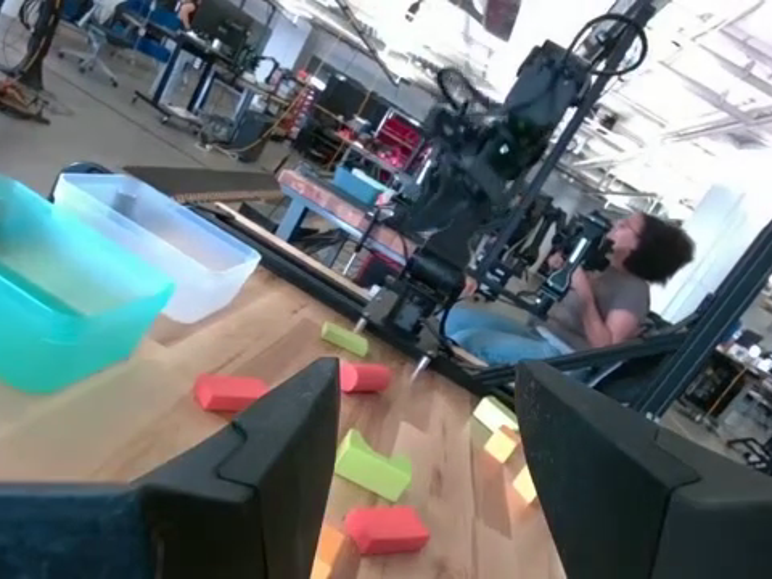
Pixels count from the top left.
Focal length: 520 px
> To land on the teal bin at (76,295), should the light green cube at (373,472) move up or down on screen?
Options: up | down
up
> For the red block at (388,531) to reach the location of the light green cube at (373,472), what distances along the camera's left/right, up/down and forward/back are needed?
Options: left by 1cm; down by 3cm; forward by 5cm | left by 1cm; up by 3cm; forward by 5cm
left by 1cm; up by 3cm; forward by 5cm
> The light green cube at (373,472) is the target. Which way does the teal bin at (76,295) have to move in the image to reach it, right or left?
Options: right | left
right
